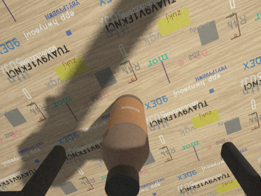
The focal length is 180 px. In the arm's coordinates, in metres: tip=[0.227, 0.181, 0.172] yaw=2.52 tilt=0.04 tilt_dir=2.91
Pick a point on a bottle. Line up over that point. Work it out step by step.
Bottle: pixel (124, 147)
Going straight down, the gripper lands at: (137, 81)
Gap right in the image ≈ -0.017 m
Gap up in the image ≈ -0.032 m
Image right, in the arm's axes = (cos(yaw), sin(yaw)) = (cos(2.52), sin(2.52)) = (-0.813, 0.582)
Image up, in the arm's axes = (-sin(yaw), cos(yaw)) = (-0.582, -0.813)
Move = gap right * image right + gap up * image up = -0.017 * (-0.813, 0.582) + (-0.032) * (-0.582, -0.813) = (0.032, 0.016) m
New position = tip + move = (0.227, 0.181) + (0.032, 0.016) = (0.259, 0.197) m
Length of the move = sqrt(0.032^2 + 0.016^2) = 0.036 m
Lined up to begin with (within 0.02 m)? 0.036 >= 0.02, so no
